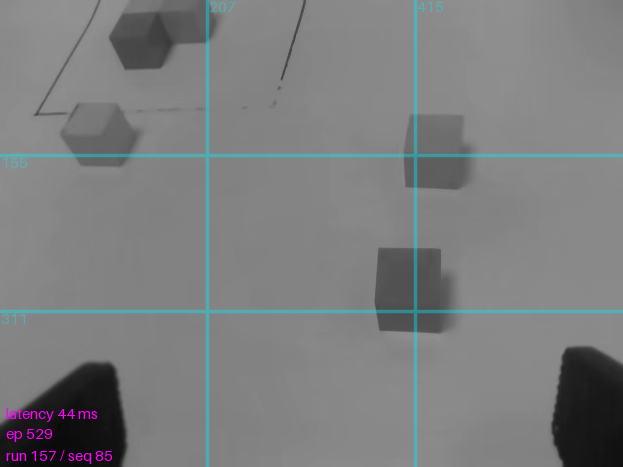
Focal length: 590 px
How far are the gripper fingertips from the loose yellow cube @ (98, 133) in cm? The fingertips are 43.6cm from the loose yellow cube @ (98, 133).
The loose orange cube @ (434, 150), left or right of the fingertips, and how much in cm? Maybe 9.4cm to the right.
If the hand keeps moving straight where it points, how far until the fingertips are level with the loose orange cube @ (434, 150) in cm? 31.7cm from the fingertips.
